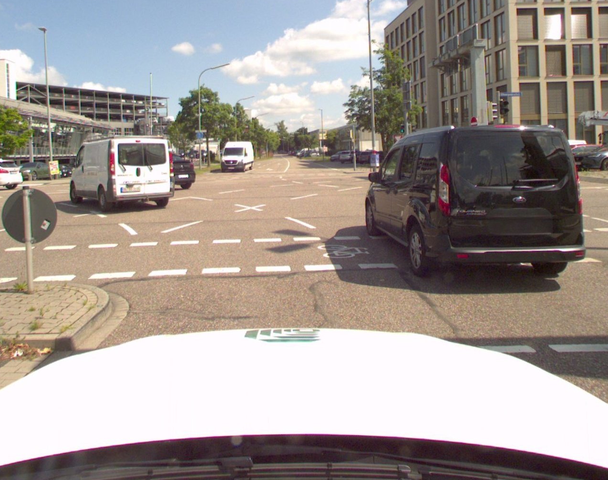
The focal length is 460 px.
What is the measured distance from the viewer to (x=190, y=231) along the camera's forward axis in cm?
895

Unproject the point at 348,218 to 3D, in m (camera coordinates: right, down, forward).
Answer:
(0.94, -0.49, 10.32)

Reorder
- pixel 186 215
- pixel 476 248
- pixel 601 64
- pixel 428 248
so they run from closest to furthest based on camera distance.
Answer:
pixel 476 248 < pixel 428 248 < pixel 186 215 < pixel 601 64

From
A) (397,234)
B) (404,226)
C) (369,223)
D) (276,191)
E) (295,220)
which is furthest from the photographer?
(276,191)

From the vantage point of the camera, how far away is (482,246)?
16.3 ft

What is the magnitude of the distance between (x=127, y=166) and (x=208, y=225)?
3372mm

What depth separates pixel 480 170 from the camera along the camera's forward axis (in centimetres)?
513

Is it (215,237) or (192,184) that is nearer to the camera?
(215,237)

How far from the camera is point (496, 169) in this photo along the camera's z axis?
17.8 ft

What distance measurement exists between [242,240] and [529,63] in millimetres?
44566

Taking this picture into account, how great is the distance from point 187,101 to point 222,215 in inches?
1351

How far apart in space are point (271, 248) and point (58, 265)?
10.4 ft

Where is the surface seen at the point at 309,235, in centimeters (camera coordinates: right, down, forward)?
(7, -11, 860)

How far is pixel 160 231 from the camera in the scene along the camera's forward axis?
899 centimetres

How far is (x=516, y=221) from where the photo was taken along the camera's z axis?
4.99 metres

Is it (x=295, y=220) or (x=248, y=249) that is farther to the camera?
(x=295, y=220)

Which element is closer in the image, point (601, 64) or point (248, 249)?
point (248, 249)

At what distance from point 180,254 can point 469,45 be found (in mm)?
17258

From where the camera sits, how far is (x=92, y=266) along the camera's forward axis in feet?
21.7

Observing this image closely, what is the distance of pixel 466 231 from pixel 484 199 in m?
0.37

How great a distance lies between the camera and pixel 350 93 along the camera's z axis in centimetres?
4326

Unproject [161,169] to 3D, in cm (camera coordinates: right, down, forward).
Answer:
(-384, -186, 1209)

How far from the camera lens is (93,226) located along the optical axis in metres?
9.79
